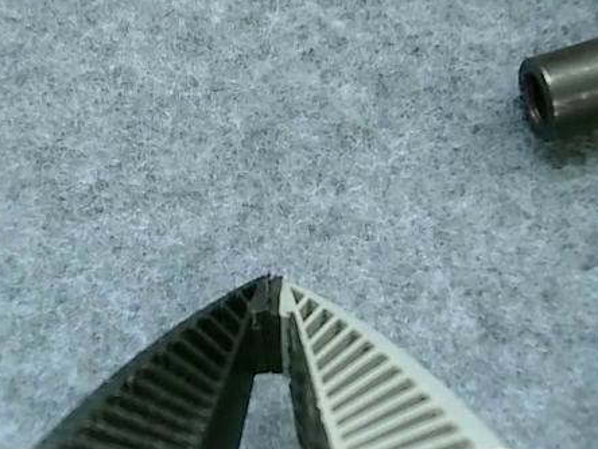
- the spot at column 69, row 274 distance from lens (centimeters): 13.5
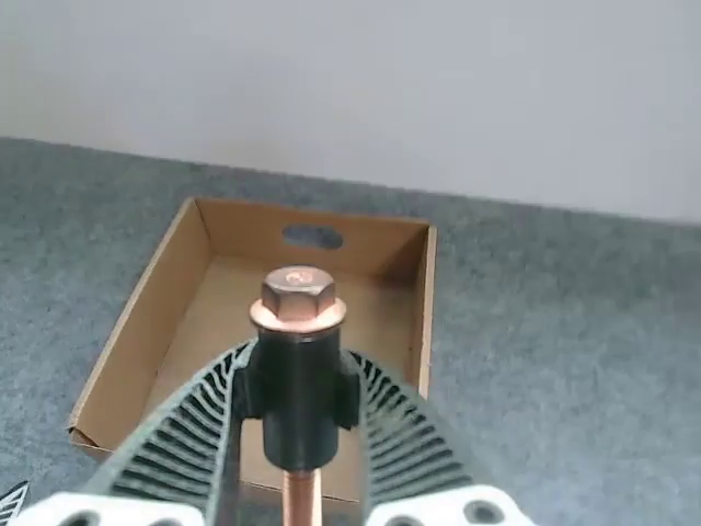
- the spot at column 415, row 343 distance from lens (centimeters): 34.2
